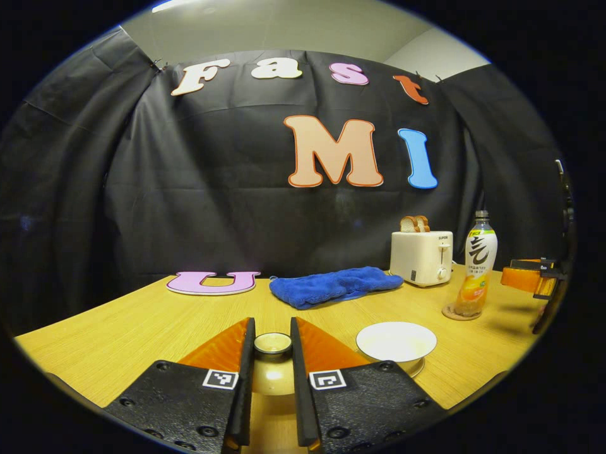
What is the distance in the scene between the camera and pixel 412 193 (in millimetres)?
723

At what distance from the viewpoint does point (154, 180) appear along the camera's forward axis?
57.5 centimetres

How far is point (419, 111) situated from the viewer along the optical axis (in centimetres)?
73.3

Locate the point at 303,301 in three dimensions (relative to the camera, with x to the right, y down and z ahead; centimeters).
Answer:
(0.4, 16.8, 38.1)

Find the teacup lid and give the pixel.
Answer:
(273, 344)

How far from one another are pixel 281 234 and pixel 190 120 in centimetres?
63.4

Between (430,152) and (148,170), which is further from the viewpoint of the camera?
(430,152)

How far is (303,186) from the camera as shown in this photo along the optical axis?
0.685 meters

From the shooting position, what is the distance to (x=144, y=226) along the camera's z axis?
1.810 ft

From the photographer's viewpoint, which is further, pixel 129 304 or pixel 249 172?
pixel 249 172

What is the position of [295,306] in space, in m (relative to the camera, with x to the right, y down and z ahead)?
(-0.012, 0.184, 0.385)

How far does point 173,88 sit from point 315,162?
804 millimetres

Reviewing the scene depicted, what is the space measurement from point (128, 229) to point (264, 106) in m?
0.741

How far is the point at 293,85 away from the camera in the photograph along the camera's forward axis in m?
0.682

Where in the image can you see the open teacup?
(396, 340)

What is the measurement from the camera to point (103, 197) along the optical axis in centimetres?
46.0

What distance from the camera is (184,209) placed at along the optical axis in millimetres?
615

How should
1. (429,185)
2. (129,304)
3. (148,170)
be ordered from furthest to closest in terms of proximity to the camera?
(429,185), (148,170), (129,304)

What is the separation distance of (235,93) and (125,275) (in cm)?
94.4
